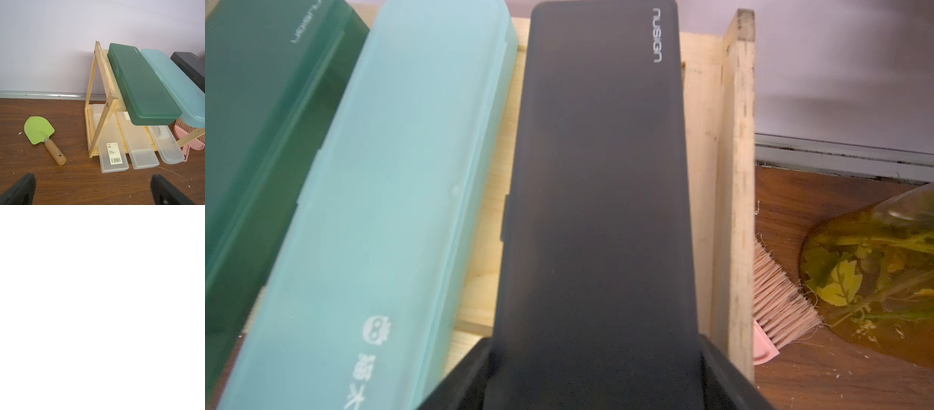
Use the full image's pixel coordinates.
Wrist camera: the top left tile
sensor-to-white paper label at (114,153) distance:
309mm
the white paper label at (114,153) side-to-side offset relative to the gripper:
55mm right
